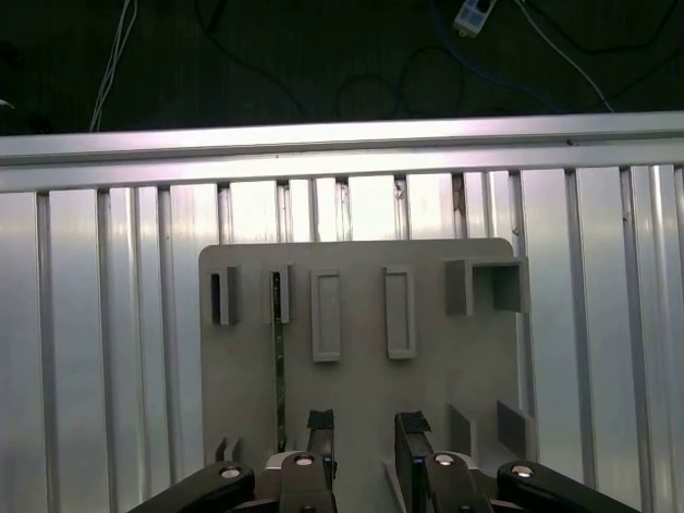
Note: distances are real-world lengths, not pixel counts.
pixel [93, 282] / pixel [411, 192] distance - 0.221 metres
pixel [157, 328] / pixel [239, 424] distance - 0.083 metres
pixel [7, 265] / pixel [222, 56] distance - 1.004 metres
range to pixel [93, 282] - 0.282 metres
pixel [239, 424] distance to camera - 0.274 metres
